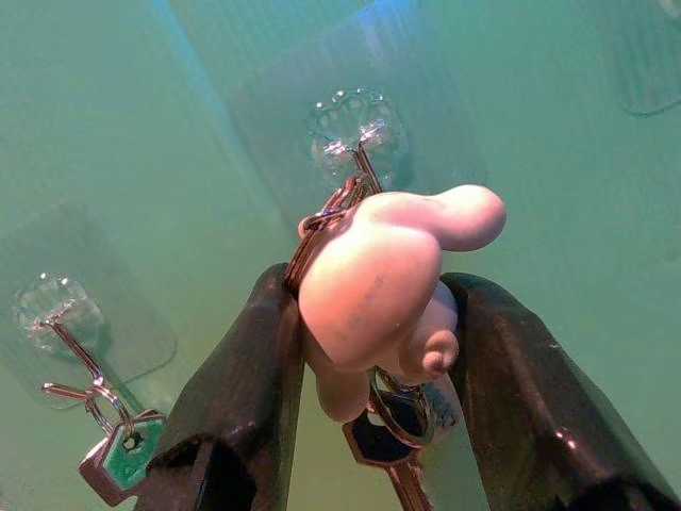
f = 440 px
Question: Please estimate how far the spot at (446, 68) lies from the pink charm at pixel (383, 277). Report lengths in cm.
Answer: 6.8cm

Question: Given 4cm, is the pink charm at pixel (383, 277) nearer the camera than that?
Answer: no

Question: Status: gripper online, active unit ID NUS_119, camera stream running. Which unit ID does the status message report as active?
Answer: NUS_119

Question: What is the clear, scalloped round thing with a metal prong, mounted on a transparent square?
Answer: An adhesive hook

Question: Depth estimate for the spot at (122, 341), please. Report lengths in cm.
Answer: 13.5cm

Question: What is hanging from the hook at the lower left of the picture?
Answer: A key with a green head

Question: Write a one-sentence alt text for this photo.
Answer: A gripper's two dark fingers close around a pale pink figure hanging with keys from a clear hook on a green surface.

